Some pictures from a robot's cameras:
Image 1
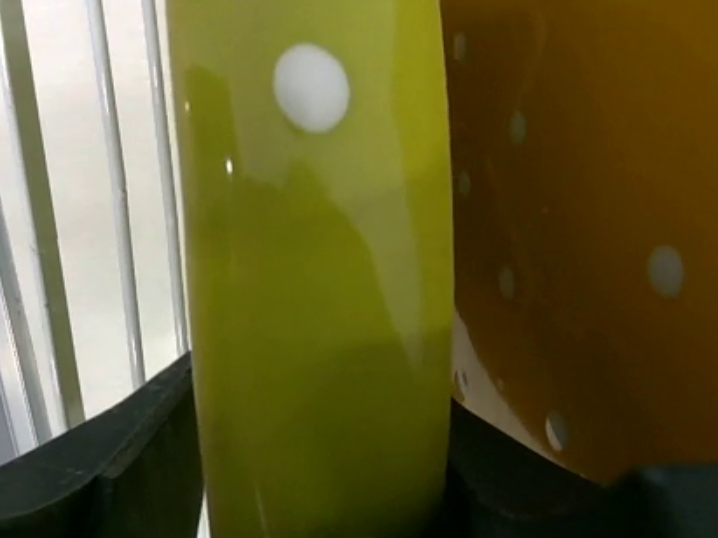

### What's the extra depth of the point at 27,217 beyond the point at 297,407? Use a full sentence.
Along the optical axis, the point at 27,217 lies beyond the point at 297,407 by 0.176 meters.

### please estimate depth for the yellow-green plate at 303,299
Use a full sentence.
In this image, the depth of the yellow-green plate at 303,299 is roughly 0.070 meters.

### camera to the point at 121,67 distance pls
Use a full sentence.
In this image, the depth of the point at 121,67 is roughly 0.235 meters.

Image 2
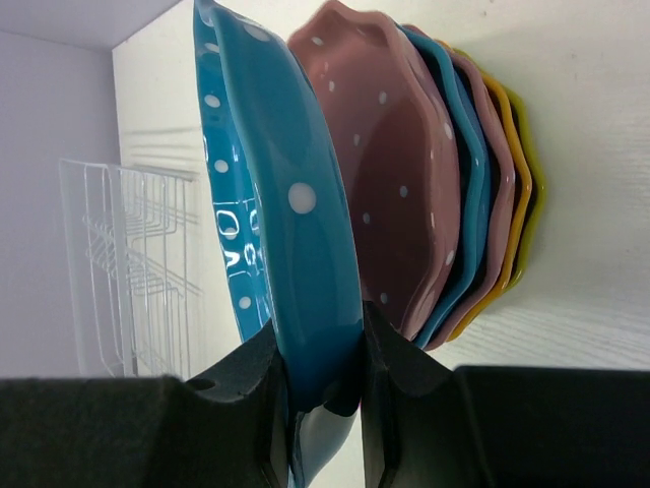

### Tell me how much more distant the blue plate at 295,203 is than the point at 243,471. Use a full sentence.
The front-to-back separation from the point at 243,471 back to the blue plate at 295,203 is 0.038 meters.

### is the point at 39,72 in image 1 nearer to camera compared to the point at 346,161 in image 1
No

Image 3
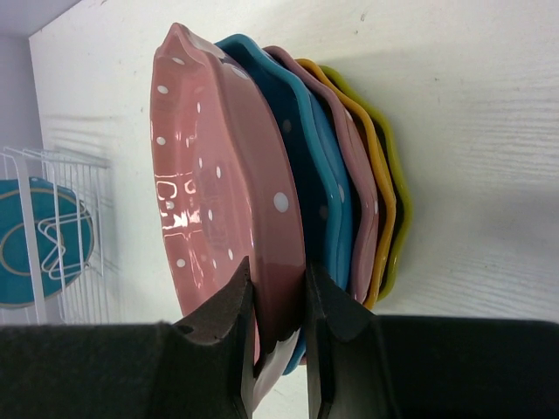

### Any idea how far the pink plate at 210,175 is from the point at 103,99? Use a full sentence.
The point at 103,99 lies at a distance from the pink plate at 210,175 of about 0.383 meters.

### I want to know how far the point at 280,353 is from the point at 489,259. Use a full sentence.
As the crow flies, the point at 280,353 to the point at 489,259 is 0.130 meters.

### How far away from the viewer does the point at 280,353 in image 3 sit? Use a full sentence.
Measured from the camera, the point at 280,353 in image 3 is 0.119 meters away.

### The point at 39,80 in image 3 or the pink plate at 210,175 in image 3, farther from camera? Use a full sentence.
Given the point at 39,80 in image 3 and the pink plate at 210,175 in image 3, the farther one from the lens is the point at 39,80 in image 3.

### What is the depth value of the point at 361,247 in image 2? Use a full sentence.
In camera coordinates, the point at 361,247 in image 2 has a depth of 0.216 meters.

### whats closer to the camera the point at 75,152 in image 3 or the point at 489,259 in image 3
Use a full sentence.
Comparing the point at 75,152 in image 3 with the point at 489,259 in image 3, the nearer to the camera is the point at 489,259 in image 3.

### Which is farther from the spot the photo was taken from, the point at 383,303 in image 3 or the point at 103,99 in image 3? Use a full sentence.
Of the point at 383,303 in image 3 and the point at 103,99 in image 3, the camera is farther from the point at 103,99 in image 3.

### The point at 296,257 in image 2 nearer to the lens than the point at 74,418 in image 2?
No

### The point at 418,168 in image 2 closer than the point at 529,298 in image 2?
Yes

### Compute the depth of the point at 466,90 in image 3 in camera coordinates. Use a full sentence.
Relative to the camera, the point at 466,90 in image 3 sits at a depth of 0.178 meters.

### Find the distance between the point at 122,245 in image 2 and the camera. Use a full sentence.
Looking through the camera, the point at 122,245 in image 2 is about 0.848 meters away.

